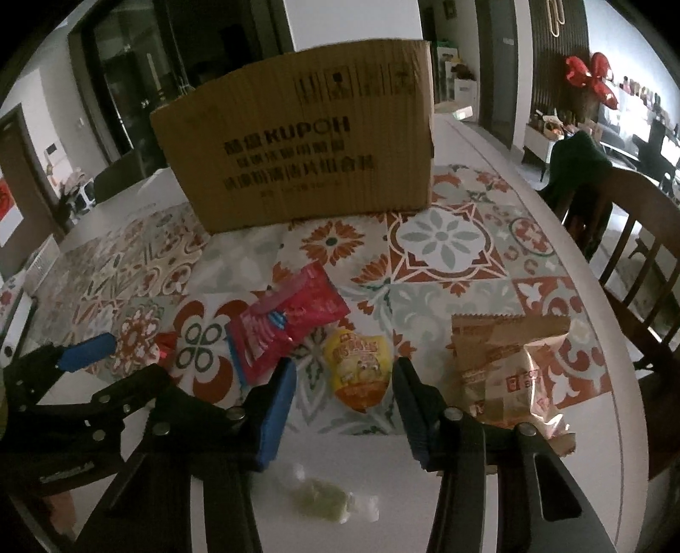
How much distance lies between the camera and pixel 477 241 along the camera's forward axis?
0.629 ft

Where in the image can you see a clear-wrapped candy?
[325, 500]

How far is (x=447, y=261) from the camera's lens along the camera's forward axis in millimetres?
183

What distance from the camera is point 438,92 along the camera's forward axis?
251.6cm

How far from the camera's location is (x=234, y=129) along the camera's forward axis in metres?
0.16

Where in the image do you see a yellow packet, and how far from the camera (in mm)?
(359, 368), 125 mm

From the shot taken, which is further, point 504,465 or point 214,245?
point 214,245

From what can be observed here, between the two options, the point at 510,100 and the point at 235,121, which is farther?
the point at 510,100

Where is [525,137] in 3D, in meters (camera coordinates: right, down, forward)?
(1.547, -1.334, 1.544)

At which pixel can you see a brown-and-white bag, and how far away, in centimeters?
(508, 368), 9.3 centimeters

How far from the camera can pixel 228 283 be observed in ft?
0.67

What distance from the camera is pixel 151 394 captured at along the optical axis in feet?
0.35

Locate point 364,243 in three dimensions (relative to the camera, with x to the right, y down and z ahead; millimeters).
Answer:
(16, -39, 207)

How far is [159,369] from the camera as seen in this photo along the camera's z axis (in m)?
0.12

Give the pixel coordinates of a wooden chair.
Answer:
(638, 238)

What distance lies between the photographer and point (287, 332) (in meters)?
0.14

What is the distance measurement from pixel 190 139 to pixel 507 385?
26.9 cm

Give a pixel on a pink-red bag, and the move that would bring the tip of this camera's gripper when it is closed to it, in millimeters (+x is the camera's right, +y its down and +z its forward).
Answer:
[289,323], offset (-31, -20, 13)

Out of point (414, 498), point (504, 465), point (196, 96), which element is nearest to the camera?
point (504, 465)

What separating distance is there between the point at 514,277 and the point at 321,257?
150 mm

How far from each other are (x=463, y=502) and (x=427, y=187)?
21.4 cm

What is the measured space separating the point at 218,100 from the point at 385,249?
0.18 m
